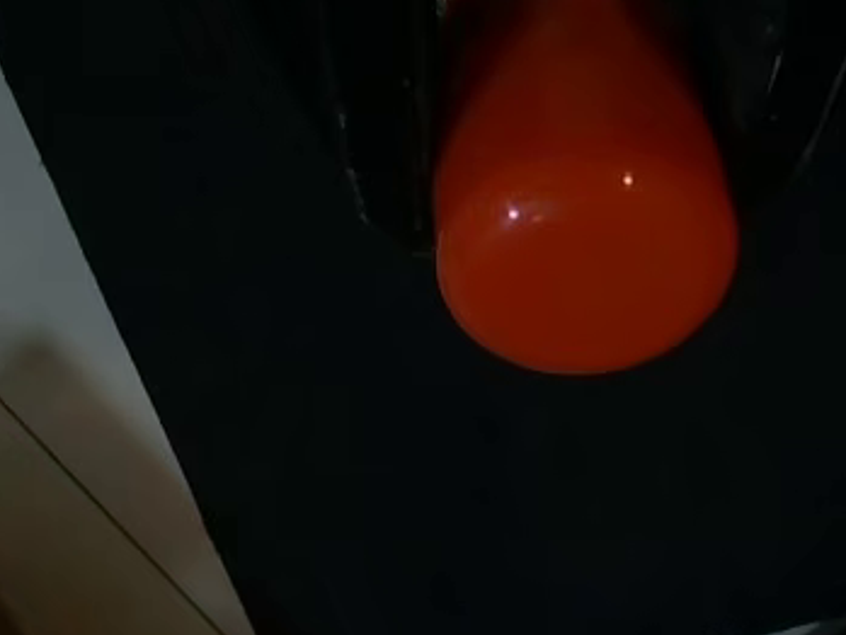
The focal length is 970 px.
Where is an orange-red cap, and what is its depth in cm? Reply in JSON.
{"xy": [580, 190], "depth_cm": 7.1}
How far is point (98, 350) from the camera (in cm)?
77.5
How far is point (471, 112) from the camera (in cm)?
7.9
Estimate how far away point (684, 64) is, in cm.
8.1
